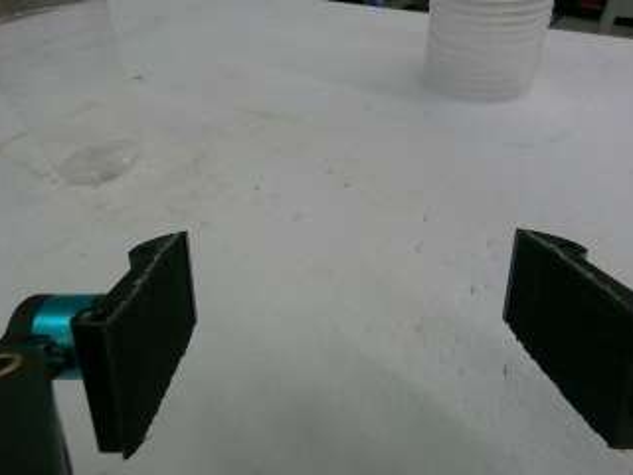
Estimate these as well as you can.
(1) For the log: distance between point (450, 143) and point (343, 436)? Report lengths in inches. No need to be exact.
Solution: The straight-line distance between point (450, 143) and point (343, 436) is 7 in.
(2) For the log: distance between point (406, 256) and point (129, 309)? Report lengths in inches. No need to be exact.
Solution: The straight-line distance between point (406, 256) and point (129, 309) is 5 in.
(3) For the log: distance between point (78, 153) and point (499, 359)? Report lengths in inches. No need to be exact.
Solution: The straight-line distance between point (78, 153) and point (499, 359) is 8 in.
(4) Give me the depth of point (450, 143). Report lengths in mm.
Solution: The distance from the camera to point (450, 143) is 235 mm.
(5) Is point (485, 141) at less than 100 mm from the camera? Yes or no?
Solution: No
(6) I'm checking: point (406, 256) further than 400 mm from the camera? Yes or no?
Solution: No
